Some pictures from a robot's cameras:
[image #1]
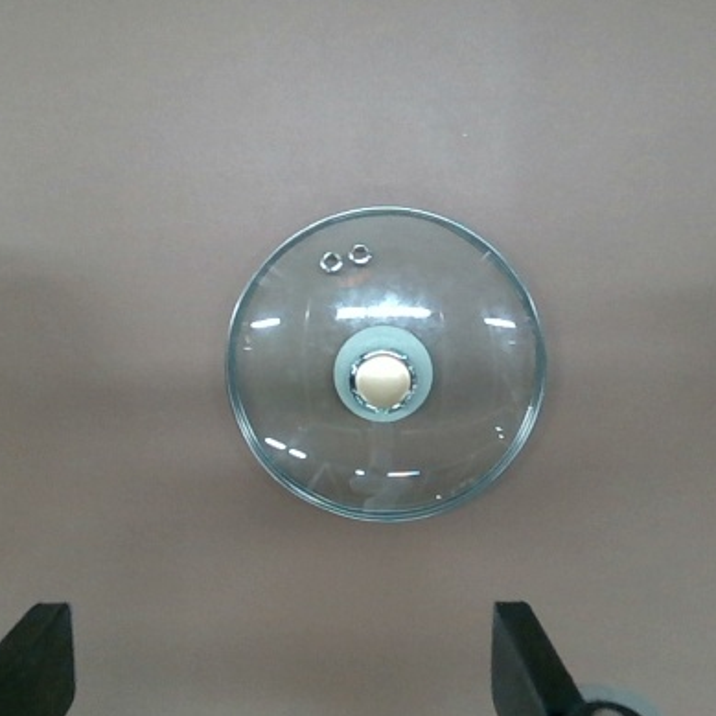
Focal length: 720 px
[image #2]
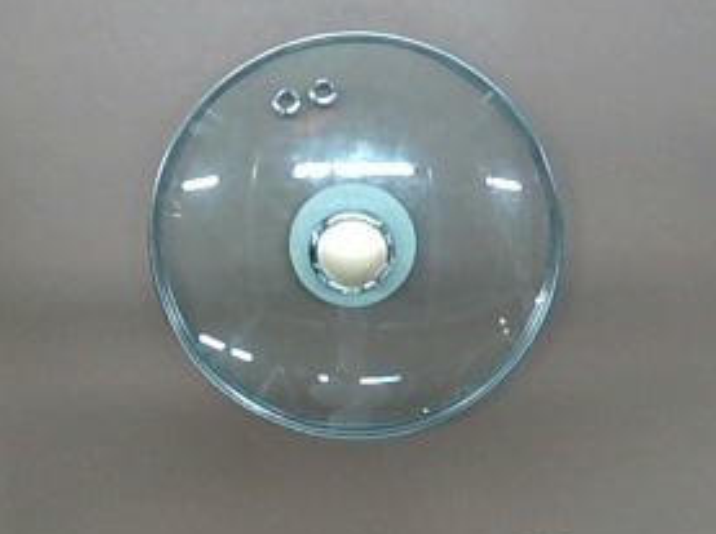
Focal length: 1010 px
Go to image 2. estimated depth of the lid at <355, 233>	56 cm
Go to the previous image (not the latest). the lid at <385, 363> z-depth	51 cm
